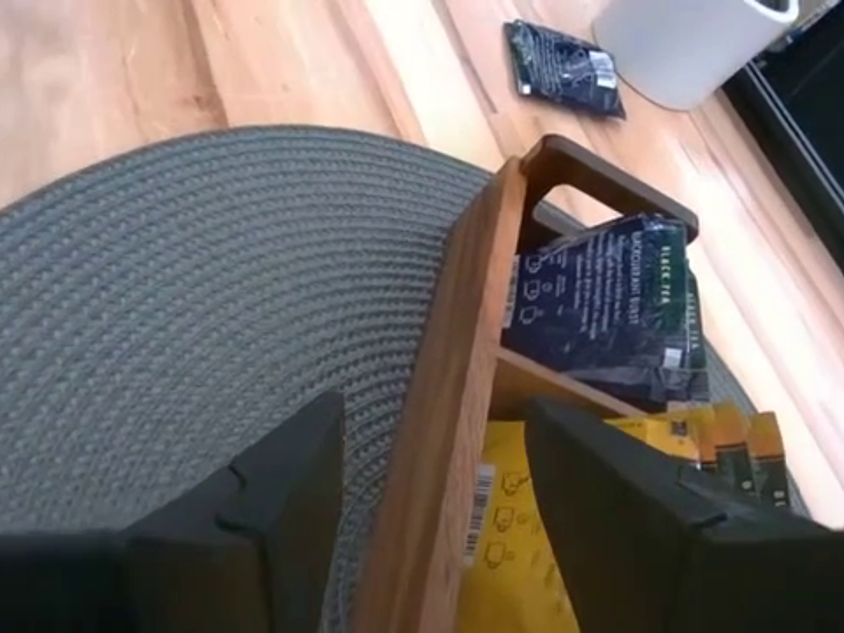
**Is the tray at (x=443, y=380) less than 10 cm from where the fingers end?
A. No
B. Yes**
B

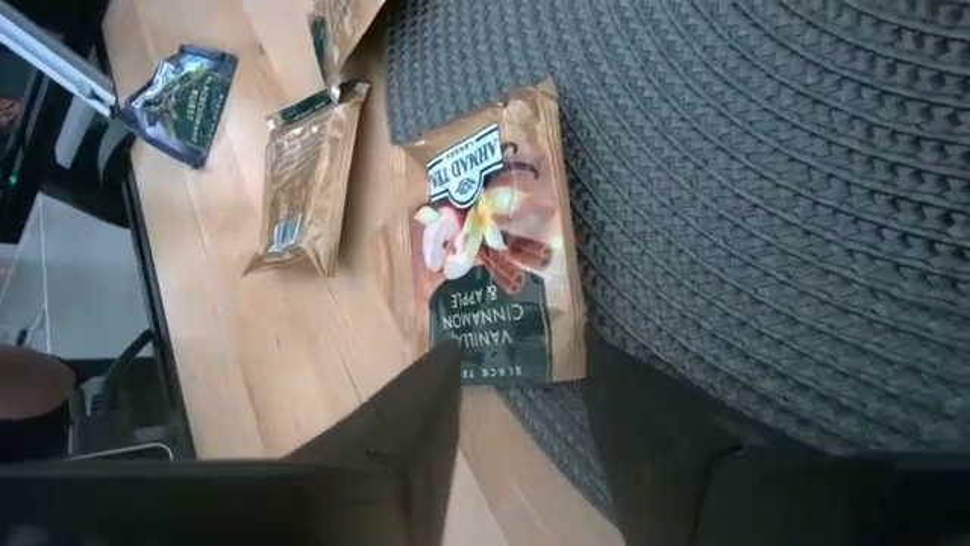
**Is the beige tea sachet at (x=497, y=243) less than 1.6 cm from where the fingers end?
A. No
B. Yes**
A

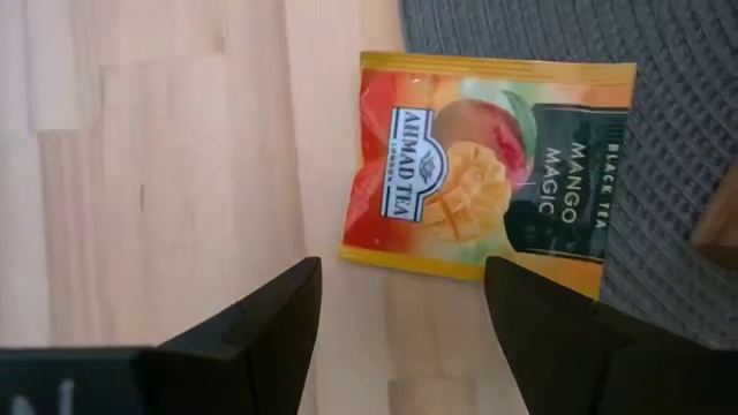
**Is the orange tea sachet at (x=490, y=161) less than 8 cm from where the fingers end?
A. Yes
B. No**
A

